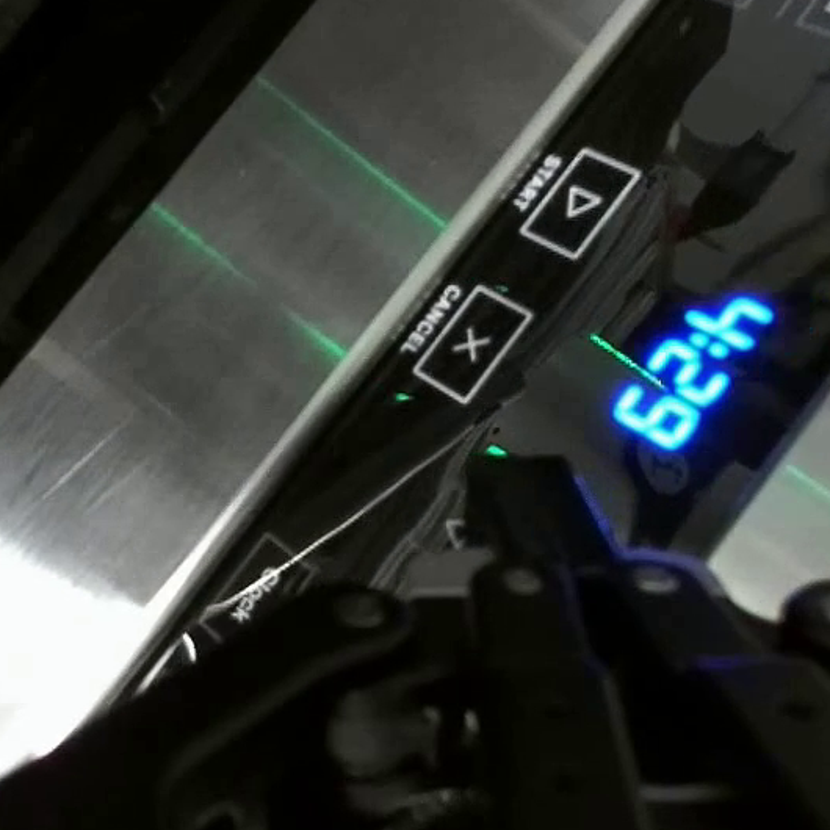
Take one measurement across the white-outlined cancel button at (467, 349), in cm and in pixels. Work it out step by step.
Physical size ≈ 1.9 cm
Edges: (438, 390), (506, 298)
Size in the image = √((506 - 438)² + (390 - 298)²) = 114 px
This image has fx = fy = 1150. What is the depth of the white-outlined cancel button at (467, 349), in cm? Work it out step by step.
Depth = focal length × physical size / size in the image = 1150 × 1.9 / 114 = 19.2 cm
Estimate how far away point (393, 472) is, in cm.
18.7
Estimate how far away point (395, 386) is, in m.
0.193
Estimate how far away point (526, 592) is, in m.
0.126
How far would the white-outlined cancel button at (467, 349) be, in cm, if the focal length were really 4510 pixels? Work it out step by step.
Depth = focal length × physical size / size in the image = 4510 × 1.9 / 114 = 75.2 cm
